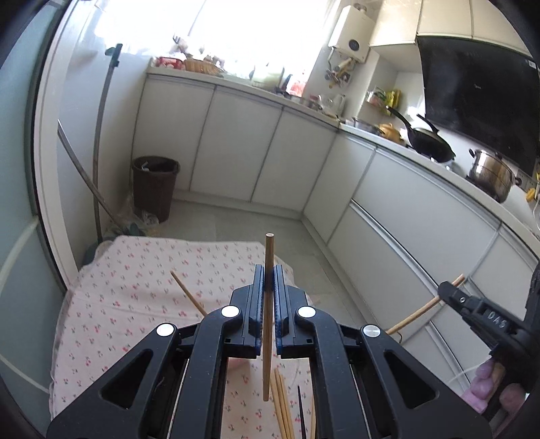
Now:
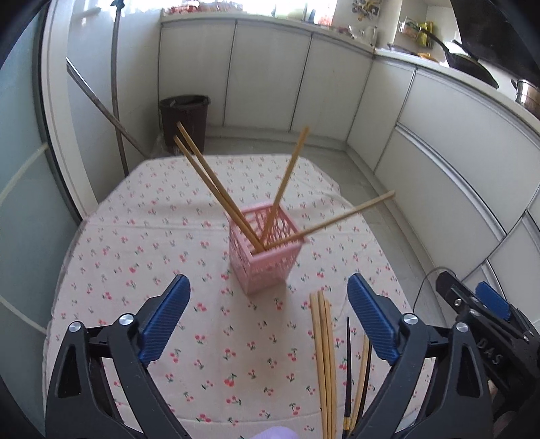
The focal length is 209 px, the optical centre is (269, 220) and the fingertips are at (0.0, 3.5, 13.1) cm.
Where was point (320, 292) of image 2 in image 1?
[276, 369]
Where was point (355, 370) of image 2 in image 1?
[307, 422]
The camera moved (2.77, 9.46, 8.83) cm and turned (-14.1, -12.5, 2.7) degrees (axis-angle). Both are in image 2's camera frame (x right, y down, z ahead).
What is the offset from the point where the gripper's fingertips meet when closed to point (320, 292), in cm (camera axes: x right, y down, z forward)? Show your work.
Same point in image 1: (276, 369)
Lens distortion: too large to triangulate
Estimated depth ≈ 30.1 cm
Right of the camera ≈ 7.7 cm
Down from the camera ≈ 11.0 cm
Offset = (right, down, depth) − fingertips = (7.7, 11.0, 30.1) − (0.0, 3.5, 13.1) = (7.7, 7.5, 17.0) cm
Between the fingers? no
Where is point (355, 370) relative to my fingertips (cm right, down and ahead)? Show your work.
Same point in image 1: (307, 422)
Lens distortion: too large to triangulate
Estimated depth ≈ 21.8 cm
Right of the camera ≈ 12.1 cm
Down from the camera ≈ 21.0 cm
Offset = (right, down, depth) − fingertips = (12.1, 21.0, 21.8) − (0.0, 3.5, 13.1) = (12.1, 17.5, 8.7) cm
Between the fingers? no
